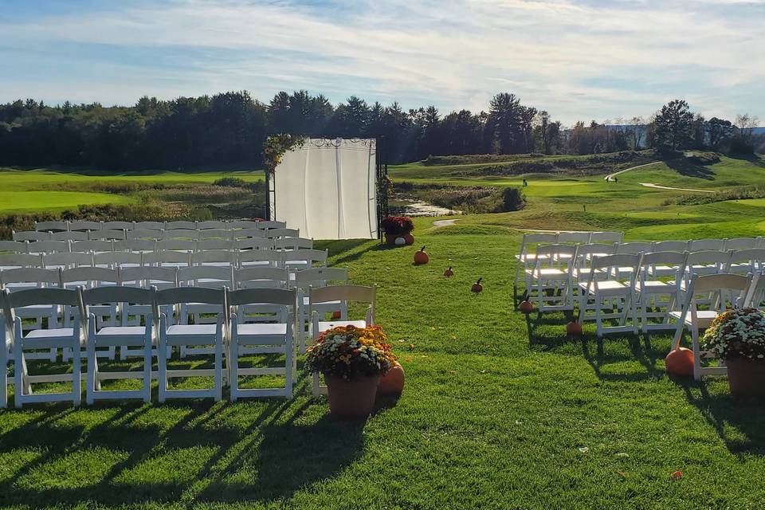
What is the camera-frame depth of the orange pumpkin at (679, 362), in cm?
595.3
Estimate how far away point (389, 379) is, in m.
5.492
